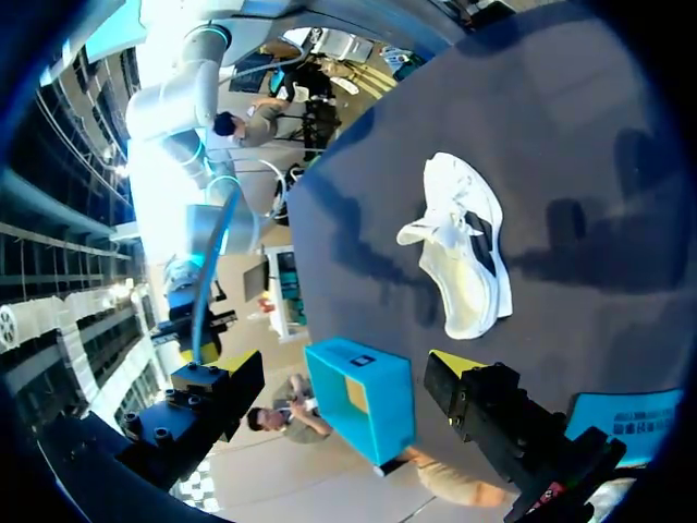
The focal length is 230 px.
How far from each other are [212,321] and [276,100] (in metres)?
1.97

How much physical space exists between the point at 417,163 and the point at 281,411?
185.2cm

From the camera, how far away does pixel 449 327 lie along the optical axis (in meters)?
0.28

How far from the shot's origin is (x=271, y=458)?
1650 millimetres

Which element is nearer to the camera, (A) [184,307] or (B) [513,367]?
(A) [184,307]

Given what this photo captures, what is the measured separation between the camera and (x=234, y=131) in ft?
4.79

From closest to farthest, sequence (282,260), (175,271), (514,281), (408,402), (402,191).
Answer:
(514,281)
(175,271)
(402,191)
(408,402)
(282,260)

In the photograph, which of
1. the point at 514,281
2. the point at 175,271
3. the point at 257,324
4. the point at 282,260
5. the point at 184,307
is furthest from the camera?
the point at 257,324

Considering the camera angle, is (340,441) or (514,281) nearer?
(514,281)

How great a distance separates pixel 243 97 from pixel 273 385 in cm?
334.1

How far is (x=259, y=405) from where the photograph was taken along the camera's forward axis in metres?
2.08

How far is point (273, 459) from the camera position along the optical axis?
1.64 metres

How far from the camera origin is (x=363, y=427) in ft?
2.11

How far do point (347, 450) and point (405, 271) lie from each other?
234.5cm

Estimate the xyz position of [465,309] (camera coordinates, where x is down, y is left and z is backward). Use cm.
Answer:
(6.1, -16.9, -29.2)

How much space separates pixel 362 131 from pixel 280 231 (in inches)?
76.33

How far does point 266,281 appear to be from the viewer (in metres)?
1.92

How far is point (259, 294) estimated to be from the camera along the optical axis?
191.7cm

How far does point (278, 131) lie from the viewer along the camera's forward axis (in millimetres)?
1772

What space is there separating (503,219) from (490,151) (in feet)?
0.37

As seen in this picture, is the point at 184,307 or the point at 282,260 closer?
the point at 184,307

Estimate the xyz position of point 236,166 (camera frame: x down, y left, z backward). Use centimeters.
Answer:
(-97.5, 105.9, -189.8)

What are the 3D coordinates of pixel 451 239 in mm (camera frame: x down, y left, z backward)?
(-33, -124, -250)
